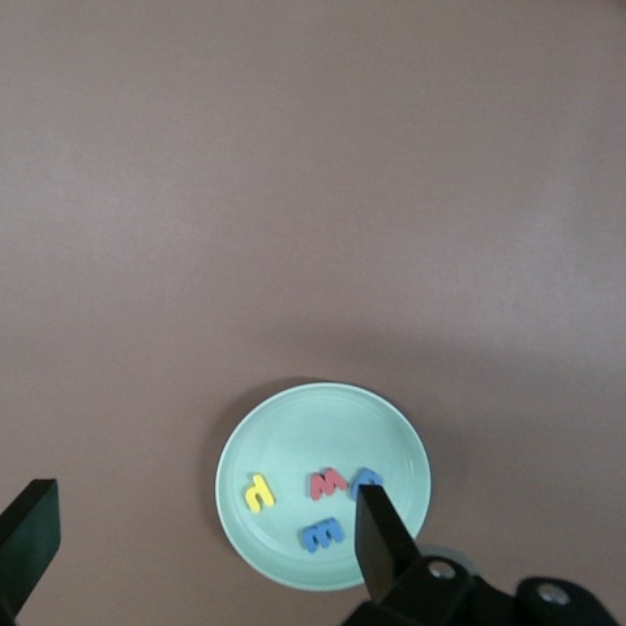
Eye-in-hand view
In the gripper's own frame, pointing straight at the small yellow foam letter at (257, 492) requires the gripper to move down.
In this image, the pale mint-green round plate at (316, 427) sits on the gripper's right.
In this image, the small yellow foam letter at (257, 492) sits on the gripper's right.
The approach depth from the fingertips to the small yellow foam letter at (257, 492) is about 12.0 inches.
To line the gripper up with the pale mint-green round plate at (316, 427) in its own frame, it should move 3.2 inches to the right and 2.7 inches down.
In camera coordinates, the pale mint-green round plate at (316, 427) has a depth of 19.0 inches.
